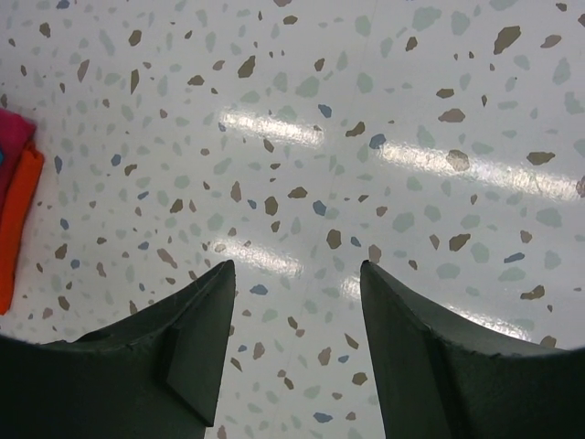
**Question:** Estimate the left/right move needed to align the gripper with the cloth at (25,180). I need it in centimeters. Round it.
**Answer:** left by 34 cm

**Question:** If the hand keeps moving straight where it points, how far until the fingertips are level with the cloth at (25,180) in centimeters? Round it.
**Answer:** 24 cm

